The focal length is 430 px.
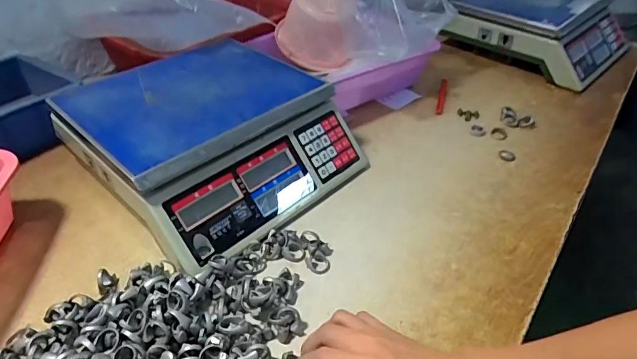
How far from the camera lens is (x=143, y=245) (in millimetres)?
476

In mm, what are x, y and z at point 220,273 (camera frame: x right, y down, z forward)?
(-97, 93, 422)

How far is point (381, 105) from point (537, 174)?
11.39 inches

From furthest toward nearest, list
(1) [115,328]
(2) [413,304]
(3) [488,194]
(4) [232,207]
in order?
(3) [488,194], (4) [232,207], (2) [413,304], (1) [115,328]

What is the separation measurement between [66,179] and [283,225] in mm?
303

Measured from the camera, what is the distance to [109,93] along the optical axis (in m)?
0.538

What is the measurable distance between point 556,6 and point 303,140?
611mm

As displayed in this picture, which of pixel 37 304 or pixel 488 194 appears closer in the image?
pixel 37 304

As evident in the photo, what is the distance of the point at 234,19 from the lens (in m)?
0.647

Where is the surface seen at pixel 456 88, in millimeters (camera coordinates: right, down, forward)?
(258, -170, 794)

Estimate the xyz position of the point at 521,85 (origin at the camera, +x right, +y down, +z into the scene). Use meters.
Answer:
(0.365, -0.168, 0.764)

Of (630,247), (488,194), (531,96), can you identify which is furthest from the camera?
(630,247)

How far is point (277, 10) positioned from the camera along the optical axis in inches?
33.99

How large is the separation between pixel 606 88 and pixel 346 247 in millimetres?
611

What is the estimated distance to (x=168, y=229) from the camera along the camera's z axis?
0.428 m

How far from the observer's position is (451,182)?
22.55 inches

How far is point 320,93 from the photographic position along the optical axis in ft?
1.810

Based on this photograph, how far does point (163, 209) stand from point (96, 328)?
0.391 ft

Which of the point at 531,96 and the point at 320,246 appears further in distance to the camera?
the point at 531,96

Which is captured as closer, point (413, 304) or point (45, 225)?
point (413, 304)

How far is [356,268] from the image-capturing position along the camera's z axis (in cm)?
45.7

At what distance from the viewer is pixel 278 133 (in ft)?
1.682

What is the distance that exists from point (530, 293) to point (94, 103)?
21.08 inches
